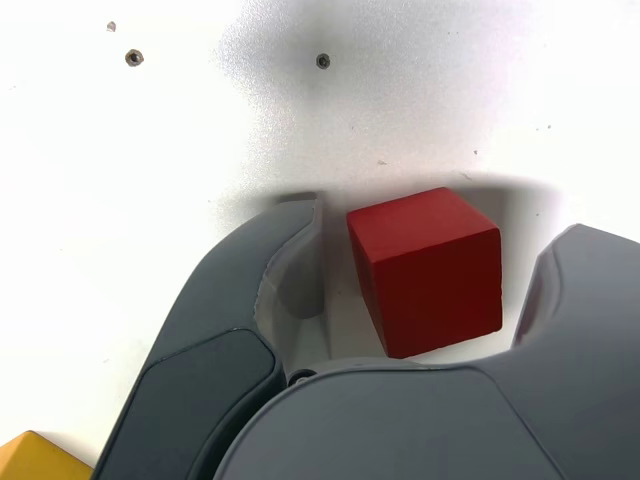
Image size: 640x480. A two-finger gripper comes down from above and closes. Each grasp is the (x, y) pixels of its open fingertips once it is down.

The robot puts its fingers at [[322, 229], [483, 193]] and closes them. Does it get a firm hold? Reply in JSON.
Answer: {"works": true}

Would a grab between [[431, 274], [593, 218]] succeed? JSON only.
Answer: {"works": false, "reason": "finger_hits_object"}

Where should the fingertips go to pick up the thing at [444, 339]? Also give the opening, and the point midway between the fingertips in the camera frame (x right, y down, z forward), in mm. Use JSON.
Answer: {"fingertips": [[308, 283], [508, 230]], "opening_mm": 80, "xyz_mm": [35, 6, 149]}

